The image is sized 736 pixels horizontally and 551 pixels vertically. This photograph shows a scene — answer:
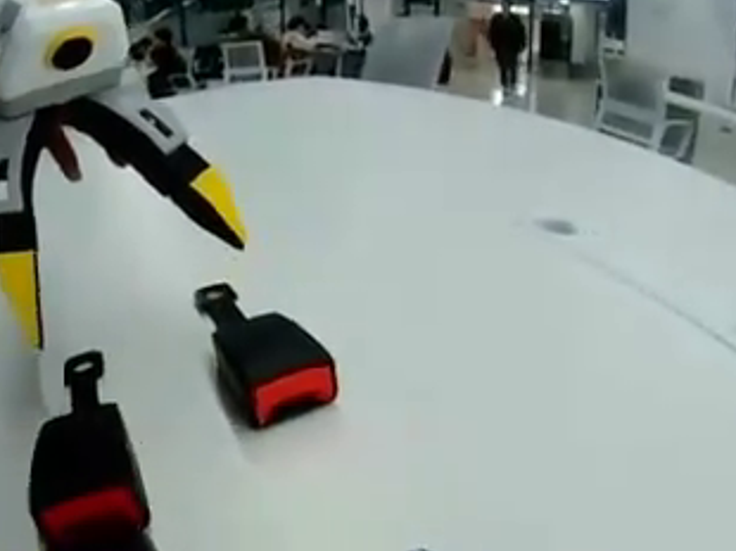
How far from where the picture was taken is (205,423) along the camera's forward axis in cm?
24.6

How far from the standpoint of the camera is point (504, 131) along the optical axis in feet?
3.242

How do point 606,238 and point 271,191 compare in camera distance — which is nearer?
point 606,238

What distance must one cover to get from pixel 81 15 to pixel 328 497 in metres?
0.258

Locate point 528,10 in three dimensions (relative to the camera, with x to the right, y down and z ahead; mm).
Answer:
(1920, -3143, 5115)

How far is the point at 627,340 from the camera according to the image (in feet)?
1.054

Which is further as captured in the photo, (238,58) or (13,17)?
(238,58)

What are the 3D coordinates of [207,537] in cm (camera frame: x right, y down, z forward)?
(-6.6, 10.9, 18.2)

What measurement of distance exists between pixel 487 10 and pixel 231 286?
6064mm

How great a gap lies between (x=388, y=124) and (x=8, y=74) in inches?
33.51

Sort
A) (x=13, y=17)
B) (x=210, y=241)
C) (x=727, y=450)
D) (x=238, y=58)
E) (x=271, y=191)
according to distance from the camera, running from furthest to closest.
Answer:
(x=238, y=58) → (x=271, y=191) → (x=210, y=241) → (x=727, y=450) → (x=13, y=17)

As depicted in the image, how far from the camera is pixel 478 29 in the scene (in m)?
5.264

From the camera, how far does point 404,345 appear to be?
0.312 metres

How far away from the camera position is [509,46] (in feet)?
16.959

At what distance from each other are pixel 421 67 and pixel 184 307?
1535 mm

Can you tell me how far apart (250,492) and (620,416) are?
20.5 cm

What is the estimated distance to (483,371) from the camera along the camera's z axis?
0.947 feet

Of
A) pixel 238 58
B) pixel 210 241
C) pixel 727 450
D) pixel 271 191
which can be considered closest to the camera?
pixel 727 450

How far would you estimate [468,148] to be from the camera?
82.2cm

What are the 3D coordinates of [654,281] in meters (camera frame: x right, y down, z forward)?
(0.263, -0.005, 0.411)

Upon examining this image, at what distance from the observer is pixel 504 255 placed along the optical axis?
17.24 inches

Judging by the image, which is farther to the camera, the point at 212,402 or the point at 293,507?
the point at 212,402

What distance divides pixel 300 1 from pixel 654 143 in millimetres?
5112
